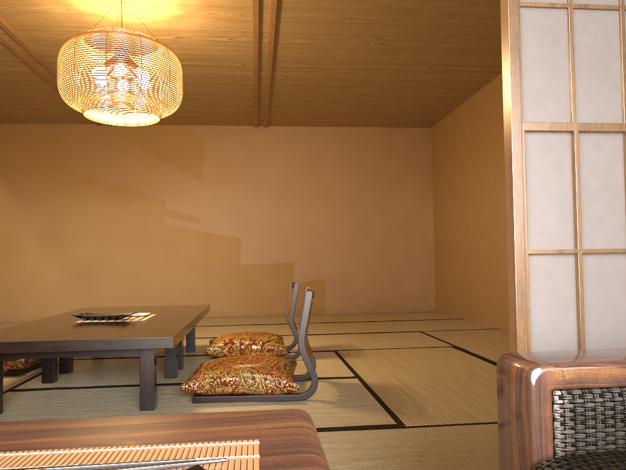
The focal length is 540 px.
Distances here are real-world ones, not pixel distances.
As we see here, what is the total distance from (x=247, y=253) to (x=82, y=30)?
352cm

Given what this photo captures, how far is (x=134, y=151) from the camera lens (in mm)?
6979

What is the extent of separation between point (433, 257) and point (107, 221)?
4.29 metres

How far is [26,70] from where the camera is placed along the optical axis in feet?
16.4

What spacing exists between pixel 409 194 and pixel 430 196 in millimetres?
281

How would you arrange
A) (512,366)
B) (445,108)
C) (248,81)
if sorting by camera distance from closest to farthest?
(512,366) < (248,81) < (445,108)

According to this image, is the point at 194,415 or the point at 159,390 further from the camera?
the point at 159,390

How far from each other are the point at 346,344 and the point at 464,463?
2.70 metres

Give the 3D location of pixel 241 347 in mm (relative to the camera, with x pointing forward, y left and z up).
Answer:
(3756, 498, -706)

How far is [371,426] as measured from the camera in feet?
7.41

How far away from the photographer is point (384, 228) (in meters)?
7.29

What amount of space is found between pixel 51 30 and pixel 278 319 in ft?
12.7

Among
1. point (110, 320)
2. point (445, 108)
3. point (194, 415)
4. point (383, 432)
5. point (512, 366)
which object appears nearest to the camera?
point (194, 415)

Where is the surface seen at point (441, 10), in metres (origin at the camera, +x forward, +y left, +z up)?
(3.94, -0.94, 1.71)

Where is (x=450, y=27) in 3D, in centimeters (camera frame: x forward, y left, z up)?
(423, -107, 170)

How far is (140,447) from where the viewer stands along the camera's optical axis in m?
0.55

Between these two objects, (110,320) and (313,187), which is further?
(313,187)

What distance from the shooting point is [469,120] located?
6089 millimetres

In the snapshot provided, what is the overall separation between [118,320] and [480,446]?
2.18m

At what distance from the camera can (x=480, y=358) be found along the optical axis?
379cm

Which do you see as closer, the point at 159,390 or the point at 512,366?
the point at 512,366

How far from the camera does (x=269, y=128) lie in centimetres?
717

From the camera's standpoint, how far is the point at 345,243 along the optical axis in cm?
722
